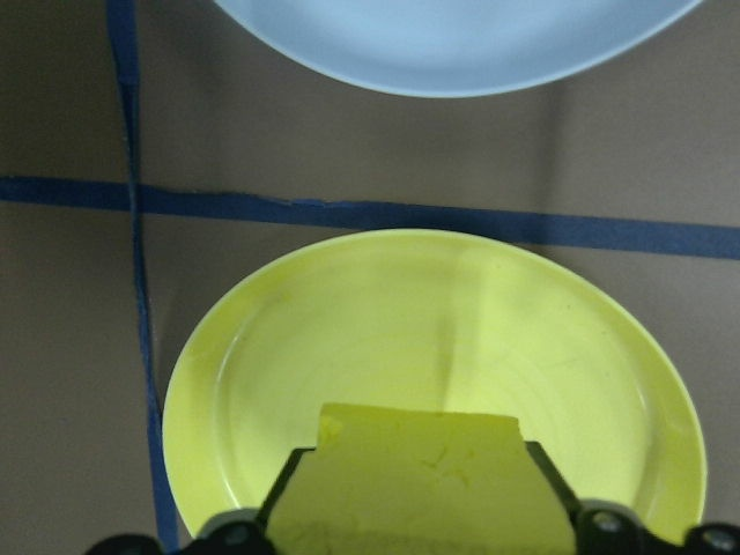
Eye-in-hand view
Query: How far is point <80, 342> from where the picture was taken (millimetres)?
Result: 225 millimetres.
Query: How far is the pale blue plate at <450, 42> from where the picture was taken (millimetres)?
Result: 164 millimetres.
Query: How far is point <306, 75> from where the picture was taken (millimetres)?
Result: 177 millimetres.
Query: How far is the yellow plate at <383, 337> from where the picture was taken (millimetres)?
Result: 201 millimetres.
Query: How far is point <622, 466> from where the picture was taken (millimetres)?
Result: 201 millimetres.
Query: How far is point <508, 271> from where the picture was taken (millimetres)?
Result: 184 millimetres.
